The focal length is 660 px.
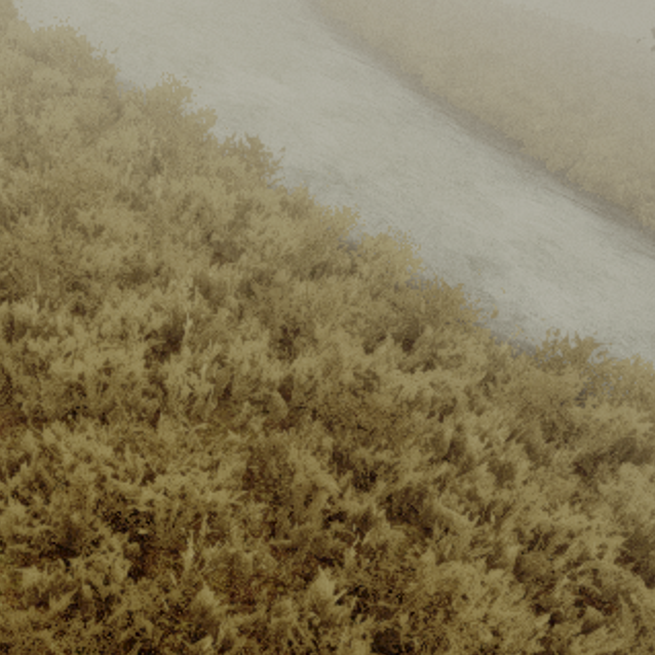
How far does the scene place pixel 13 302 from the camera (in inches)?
179

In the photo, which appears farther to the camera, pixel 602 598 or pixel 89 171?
pixel 89 171

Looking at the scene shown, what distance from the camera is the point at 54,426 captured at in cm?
348

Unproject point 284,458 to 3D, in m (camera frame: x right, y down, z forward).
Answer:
(-0.31, 0.90, 4.38)

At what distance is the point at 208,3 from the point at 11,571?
16697 millimetres

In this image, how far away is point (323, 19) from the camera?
19.6m

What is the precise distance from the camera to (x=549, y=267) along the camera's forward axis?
10.4 metres

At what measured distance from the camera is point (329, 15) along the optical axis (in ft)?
66.7

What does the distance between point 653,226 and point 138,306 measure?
11.4 m

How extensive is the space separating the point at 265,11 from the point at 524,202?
958 centimetres

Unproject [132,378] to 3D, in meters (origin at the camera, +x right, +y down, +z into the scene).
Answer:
(-1.28, 0.34, 4.12)

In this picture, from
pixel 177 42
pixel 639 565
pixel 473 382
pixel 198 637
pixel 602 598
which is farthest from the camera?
pixel 177 42

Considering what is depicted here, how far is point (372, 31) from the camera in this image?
19545 mm

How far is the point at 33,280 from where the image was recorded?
4.94m

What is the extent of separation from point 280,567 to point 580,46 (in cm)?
2704

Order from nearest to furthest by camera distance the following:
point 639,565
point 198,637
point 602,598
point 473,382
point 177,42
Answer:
point 198,637
point 602,598
point 639,565
point 473,382
point 177,42

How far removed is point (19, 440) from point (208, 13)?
1484 cm

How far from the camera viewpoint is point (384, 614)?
3642 mm

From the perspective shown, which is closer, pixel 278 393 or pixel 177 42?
pixel 278 393

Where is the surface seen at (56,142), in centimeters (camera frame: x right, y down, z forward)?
(-282, -186, 681)

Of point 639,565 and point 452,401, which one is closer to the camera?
point 639,565

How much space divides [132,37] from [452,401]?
1017cm

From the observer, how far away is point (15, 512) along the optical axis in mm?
3079
